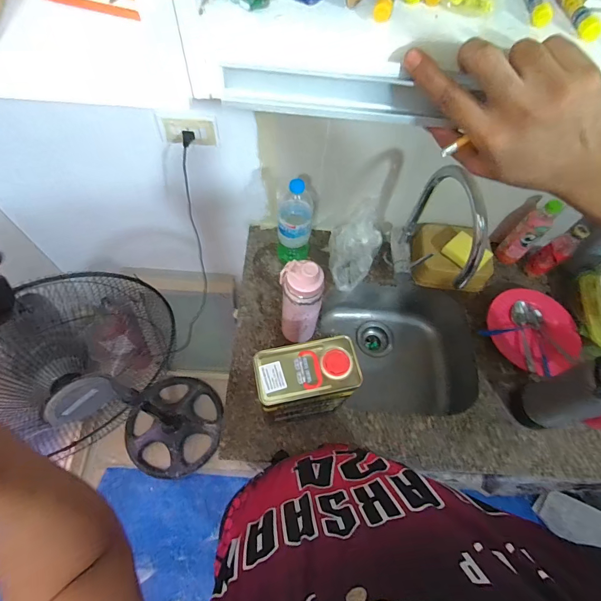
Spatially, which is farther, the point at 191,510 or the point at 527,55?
the point at 191,510

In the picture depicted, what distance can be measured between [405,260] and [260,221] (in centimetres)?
39.4

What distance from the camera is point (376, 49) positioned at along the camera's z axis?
0.298 metres

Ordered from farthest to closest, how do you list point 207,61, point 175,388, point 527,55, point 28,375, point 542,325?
point 175,388, point 542,325, point 28,375, point 207,61, point 527,55

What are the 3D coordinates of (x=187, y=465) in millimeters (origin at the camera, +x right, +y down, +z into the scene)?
(-446, 650, 1444)

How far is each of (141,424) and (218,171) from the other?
1077 millimetres

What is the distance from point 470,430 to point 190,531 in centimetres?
112.2

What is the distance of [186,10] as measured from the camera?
0.276 metres

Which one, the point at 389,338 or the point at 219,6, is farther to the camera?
the point at 389,338

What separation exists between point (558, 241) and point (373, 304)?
0.483 metres

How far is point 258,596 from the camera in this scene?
10.10 inches

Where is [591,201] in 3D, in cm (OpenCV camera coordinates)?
(24.4, -8.3, 30.6)

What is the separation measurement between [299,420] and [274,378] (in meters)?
0.225

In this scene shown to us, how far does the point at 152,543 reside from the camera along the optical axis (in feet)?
4.298

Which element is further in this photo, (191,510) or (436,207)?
(191,510)

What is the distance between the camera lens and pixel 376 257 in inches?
38.01

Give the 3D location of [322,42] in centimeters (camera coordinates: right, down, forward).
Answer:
(1.8, -21.1, 30.0)

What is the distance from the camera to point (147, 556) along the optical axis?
1287 mm

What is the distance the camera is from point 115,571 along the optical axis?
34.5 centimetres

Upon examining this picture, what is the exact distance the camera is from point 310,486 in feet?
1.292

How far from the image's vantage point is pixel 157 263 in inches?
44.54

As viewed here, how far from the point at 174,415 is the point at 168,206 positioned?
2.915ft

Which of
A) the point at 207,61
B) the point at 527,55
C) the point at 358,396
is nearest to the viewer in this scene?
the point at 527,55
